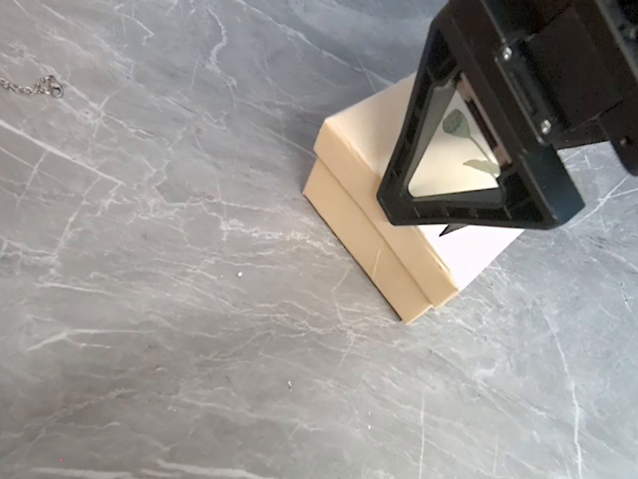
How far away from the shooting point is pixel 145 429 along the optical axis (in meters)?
0.188

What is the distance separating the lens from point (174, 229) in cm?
22.7

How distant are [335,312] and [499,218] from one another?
101 mm

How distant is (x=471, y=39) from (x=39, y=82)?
0.199 metres

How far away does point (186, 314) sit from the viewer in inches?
8.34

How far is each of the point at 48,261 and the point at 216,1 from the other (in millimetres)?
170

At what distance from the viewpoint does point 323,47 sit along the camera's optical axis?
30.7 cm

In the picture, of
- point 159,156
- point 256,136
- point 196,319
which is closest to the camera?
point 196,319

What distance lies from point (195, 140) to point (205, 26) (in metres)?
0.072

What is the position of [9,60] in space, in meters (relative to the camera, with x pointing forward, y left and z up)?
(0.241, 0.138, 0.074)

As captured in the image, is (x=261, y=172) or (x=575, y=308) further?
(x=575, y=308)

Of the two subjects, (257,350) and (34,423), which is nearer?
(34,423)

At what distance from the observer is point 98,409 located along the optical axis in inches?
7.36

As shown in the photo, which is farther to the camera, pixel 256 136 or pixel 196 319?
pixel 256 136

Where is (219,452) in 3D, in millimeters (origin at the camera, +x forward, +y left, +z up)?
(191, 39, -81)

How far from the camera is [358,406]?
0.707ft

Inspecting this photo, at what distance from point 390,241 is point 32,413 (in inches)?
6.04

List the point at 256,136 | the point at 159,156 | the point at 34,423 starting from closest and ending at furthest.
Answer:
1. the point at 34,423
2. the point at 159,156
3. the point at 256,136

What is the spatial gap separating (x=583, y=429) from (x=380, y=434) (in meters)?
0.121

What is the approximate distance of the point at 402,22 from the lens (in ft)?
1.116

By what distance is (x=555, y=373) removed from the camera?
0.254 meters

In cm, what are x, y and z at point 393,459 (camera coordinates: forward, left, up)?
(20.9, -3.4, -9.4)

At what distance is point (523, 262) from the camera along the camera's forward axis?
282 millimetres
